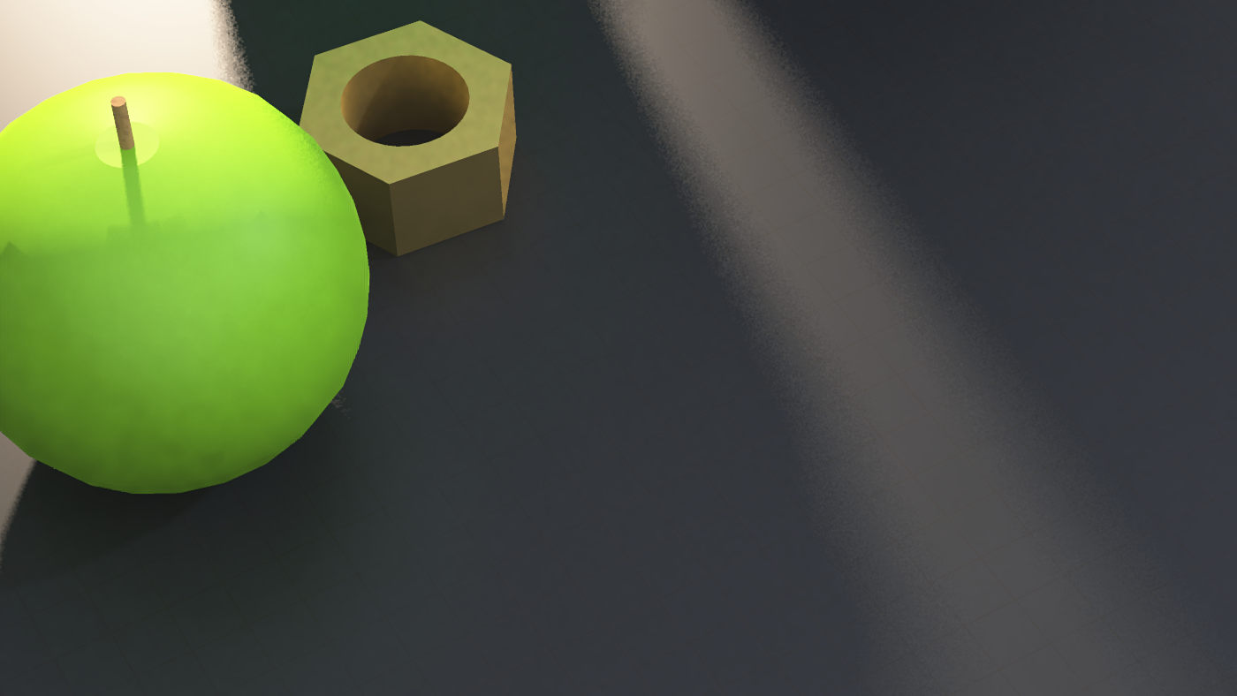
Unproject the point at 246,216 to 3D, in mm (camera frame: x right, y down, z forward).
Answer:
(-62, -22, 501)

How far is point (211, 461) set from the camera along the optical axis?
0.514 metres

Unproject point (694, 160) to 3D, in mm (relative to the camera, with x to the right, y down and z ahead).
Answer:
(15, -37, 594)

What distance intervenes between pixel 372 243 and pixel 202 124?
7.8cm

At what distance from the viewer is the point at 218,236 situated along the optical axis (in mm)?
498

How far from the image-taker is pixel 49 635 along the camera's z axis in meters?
0.524

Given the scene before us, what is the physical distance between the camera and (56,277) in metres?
0.495

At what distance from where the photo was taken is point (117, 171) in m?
0.500

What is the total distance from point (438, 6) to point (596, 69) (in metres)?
0.038

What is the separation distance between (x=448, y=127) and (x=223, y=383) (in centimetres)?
11.3

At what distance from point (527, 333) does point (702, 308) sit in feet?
0.109

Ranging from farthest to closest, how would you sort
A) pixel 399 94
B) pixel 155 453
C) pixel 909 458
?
1. pixel 399 94
2. pixel 909 458
3. pixel 155 453

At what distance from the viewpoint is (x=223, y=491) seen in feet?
1.783

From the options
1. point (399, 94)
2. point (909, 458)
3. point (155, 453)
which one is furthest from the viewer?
point (399, 94)

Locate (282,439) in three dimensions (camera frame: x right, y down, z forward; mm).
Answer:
(-58, 16, 521)

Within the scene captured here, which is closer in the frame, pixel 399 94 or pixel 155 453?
pixel 155 453

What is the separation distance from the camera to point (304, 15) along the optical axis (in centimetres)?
62.4

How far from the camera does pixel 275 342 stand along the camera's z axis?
1.653 feet

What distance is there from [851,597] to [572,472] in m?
0.057

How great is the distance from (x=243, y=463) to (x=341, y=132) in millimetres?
82

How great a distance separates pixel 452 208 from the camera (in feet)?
1.891

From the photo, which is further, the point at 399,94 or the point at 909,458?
the point at 399,94
